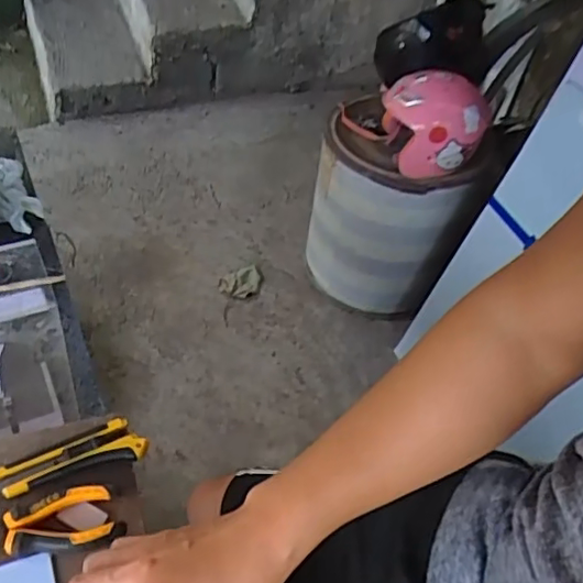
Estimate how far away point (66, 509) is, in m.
0.536
